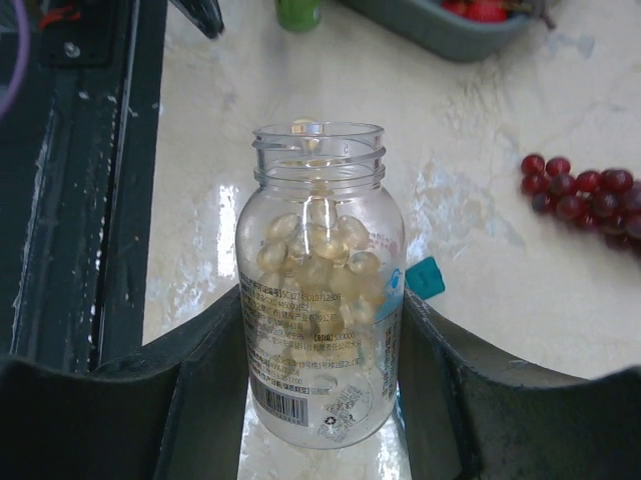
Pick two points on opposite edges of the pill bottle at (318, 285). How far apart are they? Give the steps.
True size: about 4.6 cm
Endpoints: (240, 285), (403, 285)
Apparent size = 403 - 240 = 163 px
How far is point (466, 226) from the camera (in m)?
0.359
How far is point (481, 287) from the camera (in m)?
0.343
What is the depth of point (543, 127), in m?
0.392
